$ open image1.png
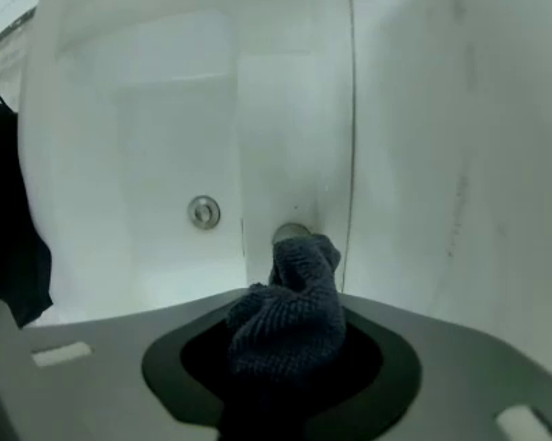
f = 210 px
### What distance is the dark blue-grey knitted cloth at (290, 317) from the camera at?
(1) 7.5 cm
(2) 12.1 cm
1

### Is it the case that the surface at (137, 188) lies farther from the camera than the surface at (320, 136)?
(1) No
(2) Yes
2

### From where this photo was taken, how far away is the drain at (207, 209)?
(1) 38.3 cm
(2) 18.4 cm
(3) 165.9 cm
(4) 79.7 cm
1

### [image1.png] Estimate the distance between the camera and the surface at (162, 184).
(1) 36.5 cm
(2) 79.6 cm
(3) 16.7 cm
1

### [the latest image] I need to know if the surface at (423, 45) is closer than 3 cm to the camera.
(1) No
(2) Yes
1

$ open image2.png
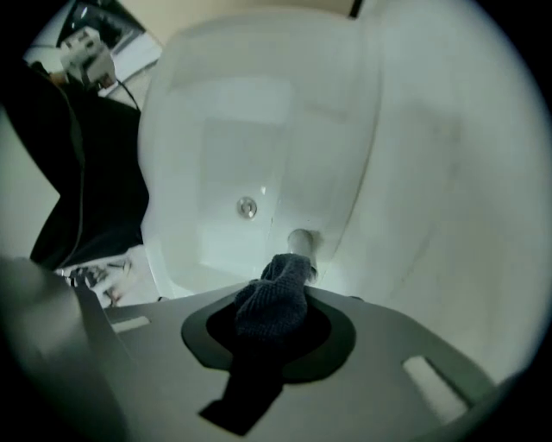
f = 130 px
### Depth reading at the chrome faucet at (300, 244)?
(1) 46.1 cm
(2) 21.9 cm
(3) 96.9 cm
2

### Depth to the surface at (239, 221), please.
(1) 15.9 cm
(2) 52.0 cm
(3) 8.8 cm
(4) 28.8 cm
4

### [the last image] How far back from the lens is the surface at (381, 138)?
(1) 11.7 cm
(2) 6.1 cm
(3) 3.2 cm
1

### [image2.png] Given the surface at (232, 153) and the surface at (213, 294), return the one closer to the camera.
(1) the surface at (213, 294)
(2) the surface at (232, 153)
1

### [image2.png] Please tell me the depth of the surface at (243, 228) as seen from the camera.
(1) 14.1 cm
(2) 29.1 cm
2

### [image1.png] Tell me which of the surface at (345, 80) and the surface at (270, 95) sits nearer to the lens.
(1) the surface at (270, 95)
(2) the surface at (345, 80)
2

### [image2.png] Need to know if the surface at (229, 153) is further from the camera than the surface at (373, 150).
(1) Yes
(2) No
1

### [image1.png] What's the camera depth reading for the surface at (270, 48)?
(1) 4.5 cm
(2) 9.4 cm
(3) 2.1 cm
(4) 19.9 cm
4

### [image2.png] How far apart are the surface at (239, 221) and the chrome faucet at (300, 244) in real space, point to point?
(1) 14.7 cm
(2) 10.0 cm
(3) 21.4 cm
1

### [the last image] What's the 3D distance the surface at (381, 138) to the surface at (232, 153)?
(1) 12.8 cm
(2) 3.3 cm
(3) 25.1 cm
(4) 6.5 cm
3

